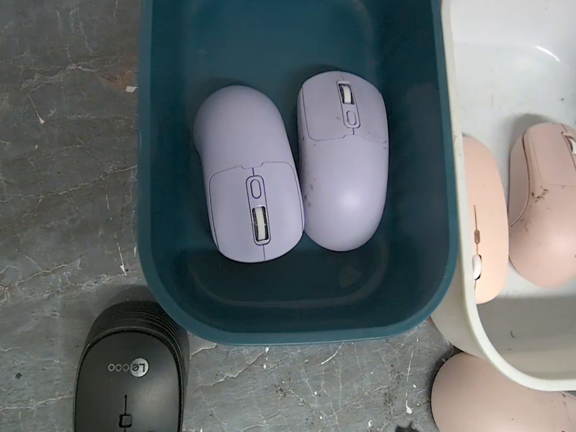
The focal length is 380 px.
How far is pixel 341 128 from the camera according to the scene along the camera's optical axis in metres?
0.236

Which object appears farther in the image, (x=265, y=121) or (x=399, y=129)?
(x=399, y=129)

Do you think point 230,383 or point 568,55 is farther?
point 568,55

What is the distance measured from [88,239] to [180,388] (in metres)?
0.105

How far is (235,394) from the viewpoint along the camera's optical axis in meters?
0.233

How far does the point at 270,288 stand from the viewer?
244 mm

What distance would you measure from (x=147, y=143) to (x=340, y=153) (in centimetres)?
11.1

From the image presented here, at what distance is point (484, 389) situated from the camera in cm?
23.1

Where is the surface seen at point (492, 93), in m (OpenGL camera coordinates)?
(0.155, 0.087, -0.301)

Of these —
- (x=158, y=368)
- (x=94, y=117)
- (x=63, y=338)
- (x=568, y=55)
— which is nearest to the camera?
(x=158, y=368)

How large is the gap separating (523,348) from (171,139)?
0.269m

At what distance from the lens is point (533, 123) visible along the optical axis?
30.2 cm

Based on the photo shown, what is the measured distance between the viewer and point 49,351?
0.220 meters

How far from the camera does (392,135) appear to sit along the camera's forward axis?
10.31 inches

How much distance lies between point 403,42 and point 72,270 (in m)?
0.250

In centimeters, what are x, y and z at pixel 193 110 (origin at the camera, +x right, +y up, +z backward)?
(-6.4, 6.5, -25.9)

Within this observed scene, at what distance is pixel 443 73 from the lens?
222 millimetres

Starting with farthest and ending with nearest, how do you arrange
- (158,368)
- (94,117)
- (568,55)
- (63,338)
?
(568,55) → (94,117) → (63,338) → (158,368)

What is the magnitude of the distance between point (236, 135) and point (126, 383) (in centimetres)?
14.4

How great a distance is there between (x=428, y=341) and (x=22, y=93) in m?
0.310

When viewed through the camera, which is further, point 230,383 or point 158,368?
point 230,383

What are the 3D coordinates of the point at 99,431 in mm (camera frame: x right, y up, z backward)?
(-102, -109, -195)

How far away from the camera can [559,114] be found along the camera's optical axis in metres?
0.308
